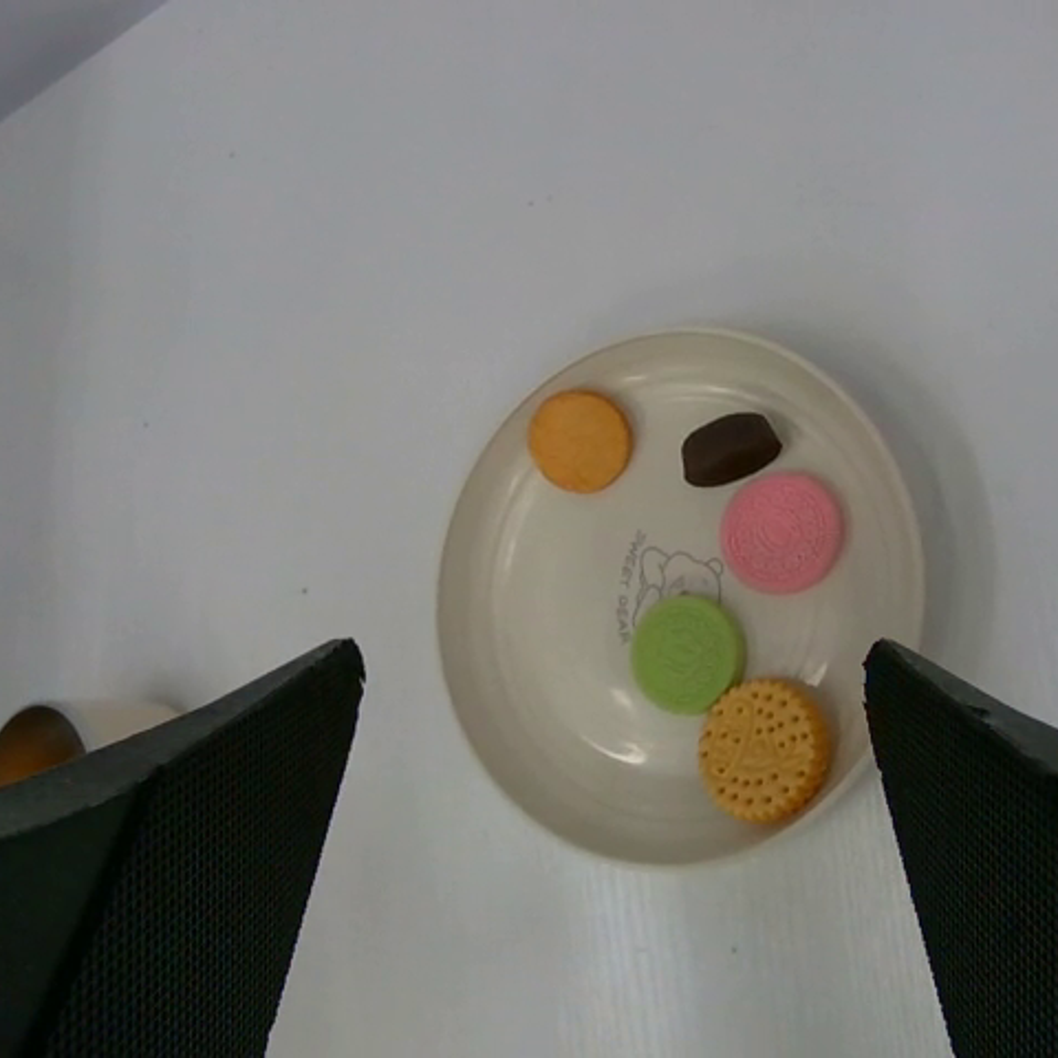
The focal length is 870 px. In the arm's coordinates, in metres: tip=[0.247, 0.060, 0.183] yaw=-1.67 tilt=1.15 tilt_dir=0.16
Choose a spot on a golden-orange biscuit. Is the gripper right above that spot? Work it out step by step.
Golden-orange biscuit: at (763, 750)
Spot straight below the gripper: (860, 685)
Offset right in the image ~ -0.028 m
Offset up in the image ~ -0.022 m
Image right, in the arm's axes = (cos(yaw), sin(yaw)) = (cos(-1.67), sin(-1.67)) = (-0.099, -0.995)
Image up, in the arm's axes = (-sin(yaw), cos(yaw)) = (0.995, -0.099)
Move = offset right * image right + offset up * image up = -0.028 * (-0.099, -0.995) + (-0.022) * (0.995, -0.099) = (-0.019, 0.030) m
Goal = tip + move = (0.247, 0.060) + (-0.019, 0.030) = (0.228, 0.090) m
Length of the move = sqrt((-0.019)**2 + 0.030**2) = 0.036 m
Lined up (within 0.02 m)? 0.036 >= 0.02, so no
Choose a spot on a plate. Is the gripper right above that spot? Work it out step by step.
Plate: at (552, 571)
Spot straight below the gripper: (860, 685)
Offset right in the image ~ -0.123 m
Offset up in the image ~ 0.048 m
Image right, in the arm's axes = (cos(yaw), sin(yaw)) = (cos(-1.67), sin(-1.67)) = (-0.099, -0.995)
Image up, in the arm's axes = (-sin(yaw), cos(yaw)) = (0.995, -0.099)
Move = offset right * image right + offset up * image up = -0.123 * (-0.099, -0.995) + 0.048 * (0.995, -0.099) = (0.060, 0.118) m
Goal = tip + move = (0.247, 0.060) + (0.060, 0.118) = (0.307, 0.178) m
Length of the move = sqrt(0.060**2 + 0.118**2) = 0.132 m
Lined up (within 0.02 m)? 0.132 >= 0.02, so no
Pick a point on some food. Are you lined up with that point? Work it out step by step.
Food: at (732, 446)
Spot straight below the gripper: (860, 685)
Offset right in the image ~ -0.036 m
Offset up in the image ~ 0.086 m
Image right, in the arm's axes = (cos(yaw), sin(yaw)) = (cos(-1.67), sin(-1.67)) = (-0.099, -0.995)
Image up, in the arm's axes = (-sin(yaw), cos(yaw)) = (0.995, -0.099)
Move = offset right * image right + offset up * image up = -0.036 * (-0.099, -0.995) + 0.086 * (0.995, -0.099) = (0.089, 0.027) m
Goal = tip + move = (0.247, 0.060) + (0.089, 0.027) = (0.336, 0.087) m
Length of the move = sqrt(0.089**2 + 0.027**2) = 0.093 m
Lined up (within 0.02 m)? 0.093 >= 0.02, so no
